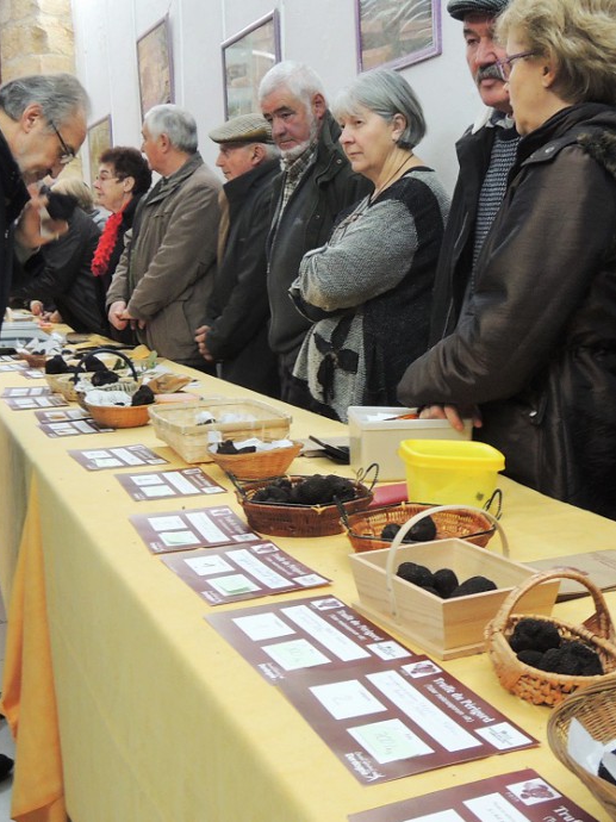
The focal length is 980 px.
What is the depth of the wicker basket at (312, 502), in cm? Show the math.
Edges: (242, 510), (371, 500)
Actual size ≈ 21.1 cm
Apparent size = √((371 - 242)² + (510 - 500)²) = 129 px
Distance = focal length · actual size / apparent size = 980 · 21.1 / 129 = 160.3 cm
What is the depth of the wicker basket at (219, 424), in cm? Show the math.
Edges: (156, 434), (291, 424)
Actual size ≈ 30.8 cm
Apparent size = √((291 - 156)² + (434 - 424)²) = 135 px
Distance = focal length · actual size / apparent size = 980 · 30.8 / 135 = 223.6 cm
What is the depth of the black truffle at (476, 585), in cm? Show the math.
Edges: (450, 594), (497, 585)
Actual size ≈ 5.6 cm
Apparent size = √((497 - 450)² + (594 - 585)²) = 48 px
Distance = focal length · actual size / apparent size = 980 · 5.6 / 48 = 114.3 cm
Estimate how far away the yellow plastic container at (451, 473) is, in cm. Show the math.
Edges: (398, 454), (505, 463)
Actual size ≈ 17.7 cm
Apparent size = √((505 - 398)² + (463 - 454)²) = 107 px
Distance = focal length · actual size / apparent size = 980 · 17.7 / 107 = 162.1 cm
